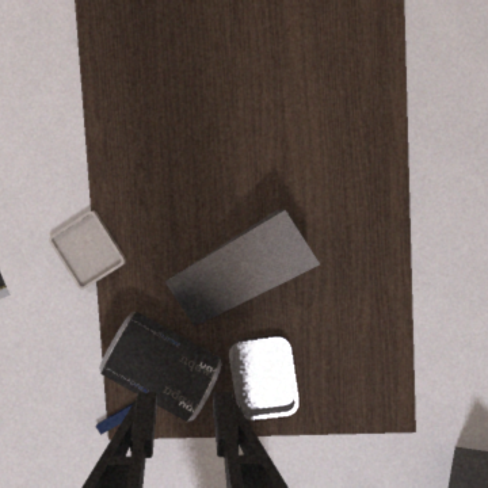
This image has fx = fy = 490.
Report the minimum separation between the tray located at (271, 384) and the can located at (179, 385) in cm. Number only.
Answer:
1.2
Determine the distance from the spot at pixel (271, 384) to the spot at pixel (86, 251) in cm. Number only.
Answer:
25.5
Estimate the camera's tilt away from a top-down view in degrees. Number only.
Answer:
5
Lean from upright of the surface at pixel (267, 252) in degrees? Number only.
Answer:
62
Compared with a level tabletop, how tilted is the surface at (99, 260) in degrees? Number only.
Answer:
0
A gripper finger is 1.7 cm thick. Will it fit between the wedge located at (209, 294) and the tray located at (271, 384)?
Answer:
Yep.
